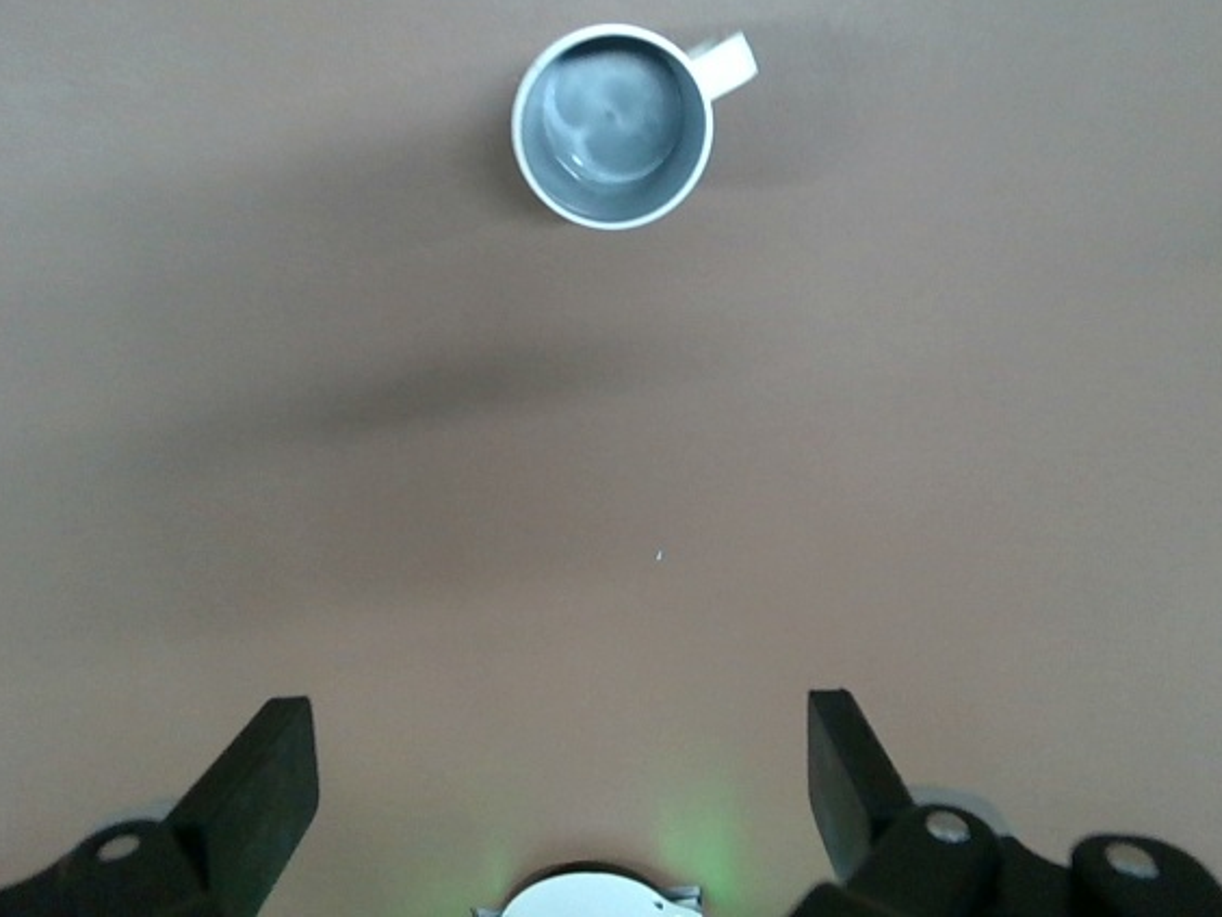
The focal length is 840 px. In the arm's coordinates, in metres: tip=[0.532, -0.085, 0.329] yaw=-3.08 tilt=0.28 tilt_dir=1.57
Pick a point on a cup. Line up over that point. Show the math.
Cup: pixel (612, 102)
Spot straight below the gripper: (603, 280)
Error right in the image ~ 0.007 m
Error up in the image ~ 0.095 m
Image right, in the arm's axes = (cos(yaw), sin(yaw)) = (cos(-3.08), sin(-3.08)) = (-0.998, -0.062)
Image up, in the arm's axes = (-sin(yaw), cos(yaw)) = (0.062, -0.998)
Move = error right * image right + error up * image up = 0.007 * (-0.998, -0.062) + 0.095 * (0.062, -0.998) = (-0.001, -0.095) m
Target = tip + move = (0.532, -0.085) + (-0.001, -0.095) = (0.531, -0.180) m
Distance to move = sqrt((-0.001)**2 + (-0.095)**2) = 0.095 m
Lined up before the move (within 0.02 m)? 0.095 >= 0.02, so no
